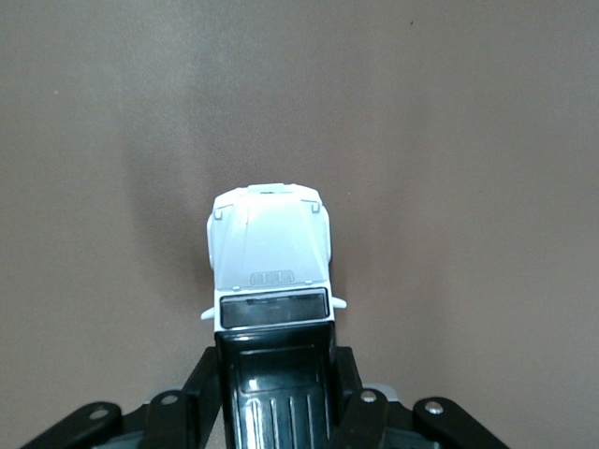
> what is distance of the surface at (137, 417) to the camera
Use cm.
11.5 centimeters
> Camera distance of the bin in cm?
not found
